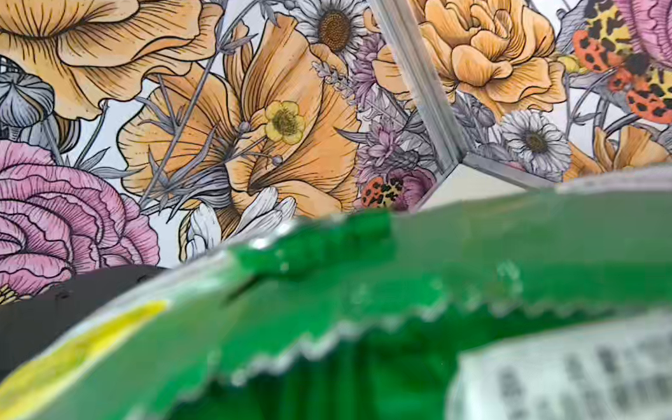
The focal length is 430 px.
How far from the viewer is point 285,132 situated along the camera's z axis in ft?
2.063

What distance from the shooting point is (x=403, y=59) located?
680 mm

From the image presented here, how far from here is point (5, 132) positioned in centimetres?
49.0

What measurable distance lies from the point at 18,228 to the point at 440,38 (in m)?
0.548

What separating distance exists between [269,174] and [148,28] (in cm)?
22.0

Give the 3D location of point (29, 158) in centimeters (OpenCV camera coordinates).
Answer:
(-29.7, -5.3, 50.7)

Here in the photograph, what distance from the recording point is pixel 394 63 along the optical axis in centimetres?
67.9

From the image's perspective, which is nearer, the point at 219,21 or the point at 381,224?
the point at 381,224

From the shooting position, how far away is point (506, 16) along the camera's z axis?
18.82 inches

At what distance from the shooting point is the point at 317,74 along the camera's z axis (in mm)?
623

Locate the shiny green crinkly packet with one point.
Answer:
(293,399)

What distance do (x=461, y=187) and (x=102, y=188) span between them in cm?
50.0

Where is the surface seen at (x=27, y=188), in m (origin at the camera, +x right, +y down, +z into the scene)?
(-0.303, -0.025, 0.516)

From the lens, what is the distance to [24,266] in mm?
541

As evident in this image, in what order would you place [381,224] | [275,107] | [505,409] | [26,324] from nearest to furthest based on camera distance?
[505,409] < [381,224] < [26,324] < [275,107]

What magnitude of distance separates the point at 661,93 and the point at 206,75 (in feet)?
1.709

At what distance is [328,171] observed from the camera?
0.687 metres

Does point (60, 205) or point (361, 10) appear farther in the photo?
point (361, 10)
